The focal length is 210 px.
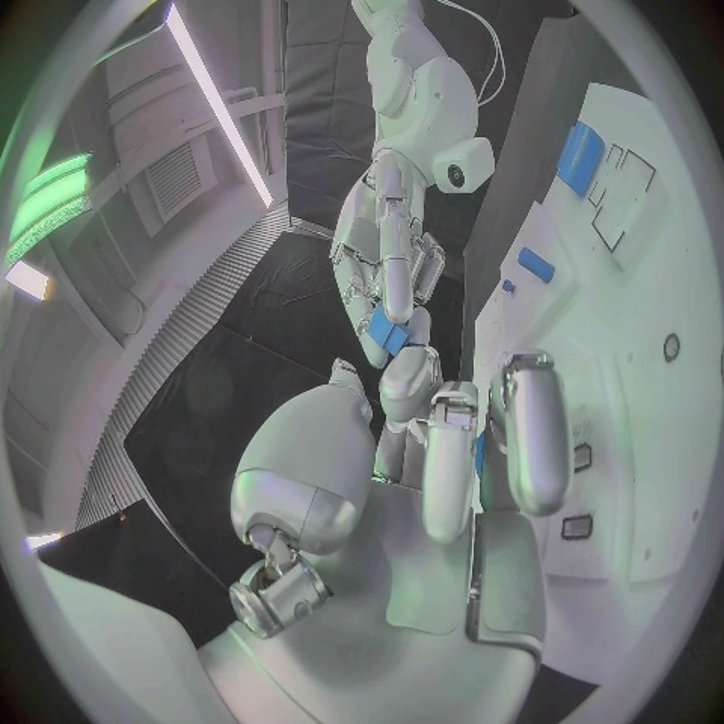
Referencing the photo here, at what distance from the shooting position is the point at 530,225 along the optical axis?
0.212 meters

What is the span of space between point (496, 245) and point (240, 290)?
1256 millimetres

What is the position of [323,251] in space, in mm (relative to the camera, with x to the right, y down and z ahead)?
(-264, -568, 1195)

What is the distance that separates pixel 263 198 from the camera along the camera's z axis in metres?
1.520

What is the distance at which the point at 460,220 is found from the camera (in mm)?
1014

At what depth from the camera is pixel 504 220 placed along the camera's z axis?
0.340 meters

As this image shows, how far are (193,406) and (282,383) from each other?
0.459 metres

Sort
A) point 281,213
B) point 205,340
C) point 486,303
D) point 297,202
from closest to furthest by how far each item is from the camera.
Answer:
point 486,303 → point 205,340 → point 297,202 → point 281,213

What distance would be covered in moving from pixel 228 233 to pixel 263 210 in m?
0.347

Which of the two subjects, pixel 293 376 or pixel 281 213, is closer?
pixel 293 376

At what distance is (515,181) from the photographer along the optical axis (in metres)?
0.294

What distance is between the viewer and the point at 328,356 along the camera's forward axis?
2.884ft

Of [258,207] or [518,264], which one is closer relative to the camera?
[518,264]

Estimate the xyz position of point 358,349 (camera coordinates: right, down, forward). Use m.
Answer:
(-0.032, -0.052, 0.899)

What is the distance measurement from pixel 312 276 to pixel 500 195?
95.3cm

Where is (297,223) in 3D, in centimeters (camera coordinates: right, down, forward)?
(-50.8, -84.3, 135.2)

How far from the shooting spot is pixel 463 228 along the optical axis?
104.3cm

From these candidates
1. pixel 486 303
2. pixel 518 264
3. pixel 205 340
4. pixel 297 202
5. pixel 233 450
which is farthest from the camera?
pixel 297 202

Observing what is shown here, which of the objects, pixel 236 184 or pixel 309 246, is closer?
pixel 309 246

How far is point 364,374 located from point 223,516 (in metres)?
0.718

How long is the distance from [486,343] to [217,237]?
76.90 inches

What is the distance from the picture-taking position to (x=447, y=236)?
1127mm

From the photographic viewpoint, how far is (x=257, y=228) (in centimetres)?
135.3
